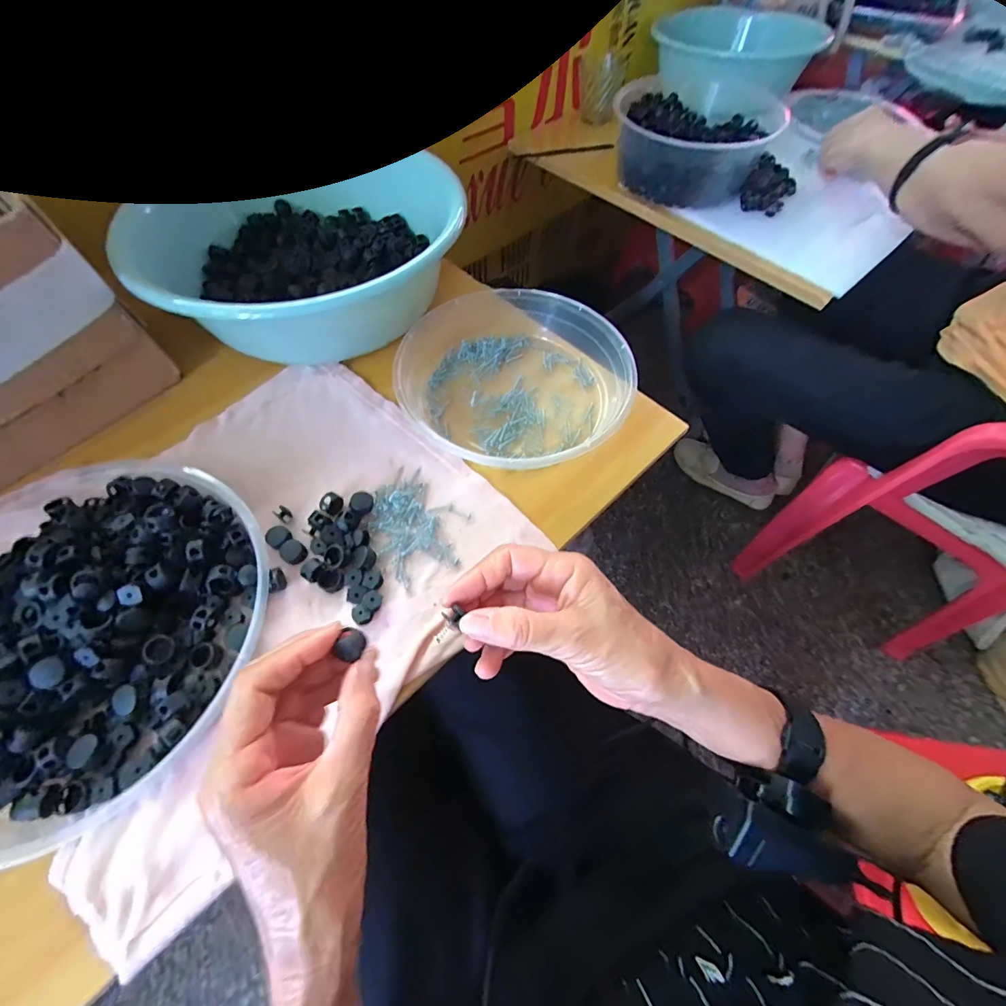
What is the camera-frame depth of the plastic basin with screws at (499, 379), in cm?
39.1
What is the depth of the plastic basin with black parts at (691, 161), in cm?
63.8
